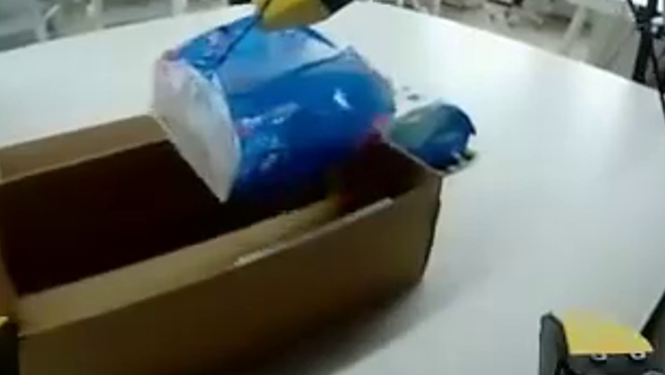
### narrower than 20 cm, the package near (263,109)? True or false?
True

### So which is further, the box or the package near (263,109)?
The package

